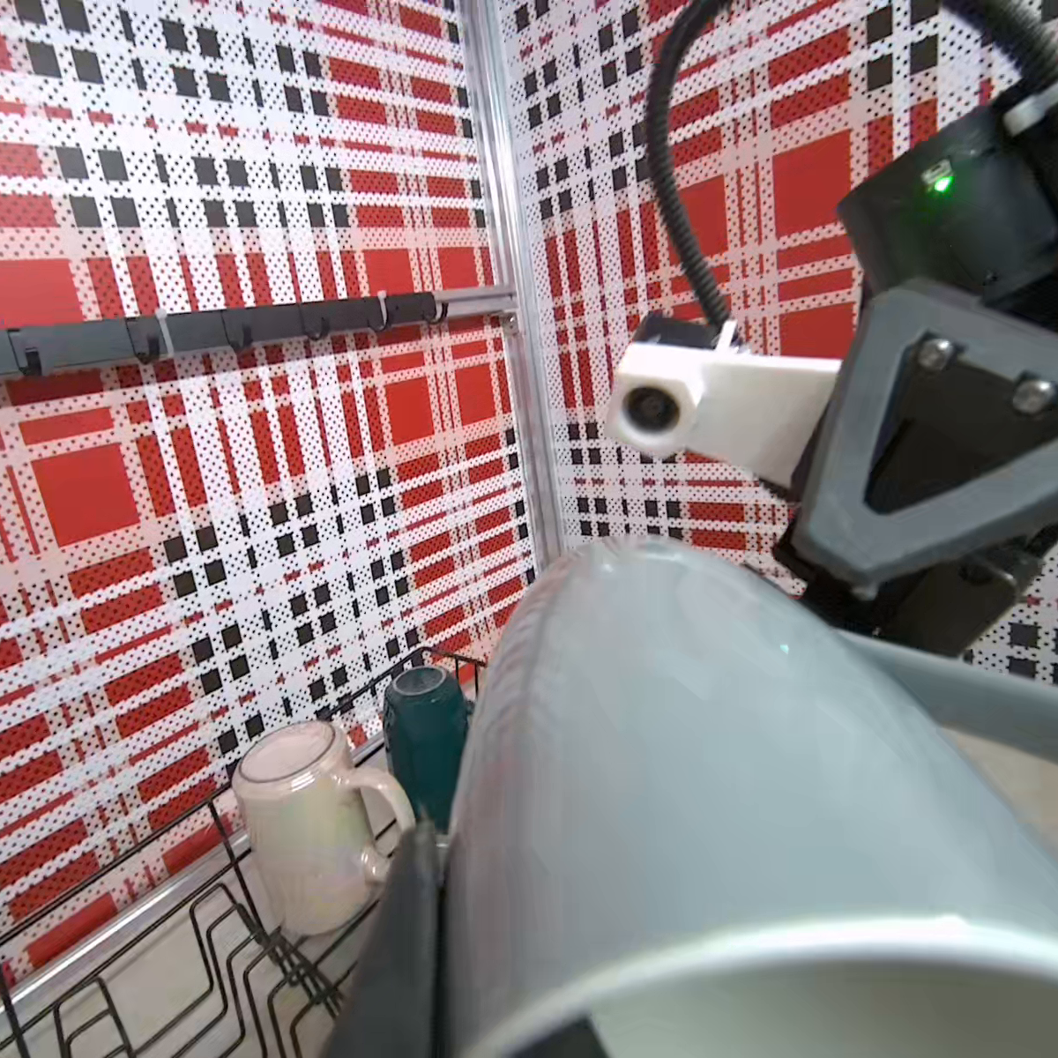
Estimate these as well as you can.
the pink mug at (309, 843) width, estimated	0.115 m.
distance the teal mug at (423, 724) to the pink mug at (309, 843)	0.120 m.
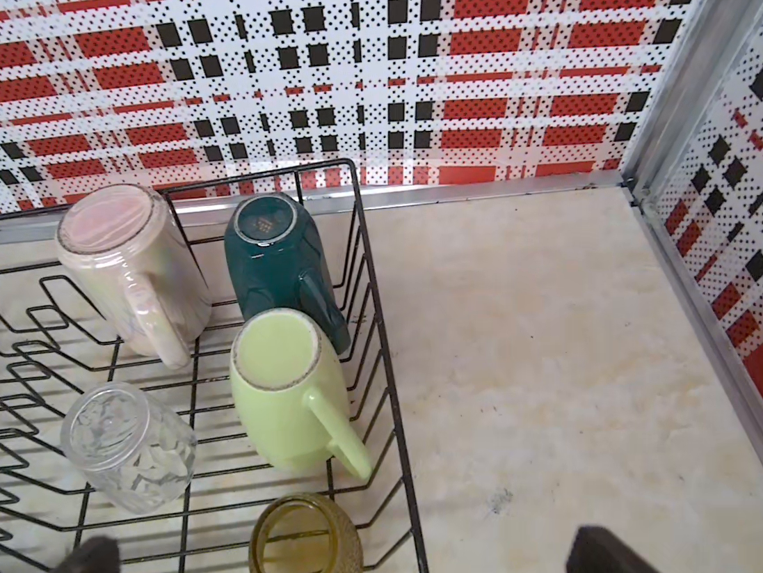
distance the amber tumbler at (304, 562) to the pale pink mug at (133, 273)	0.218 m.
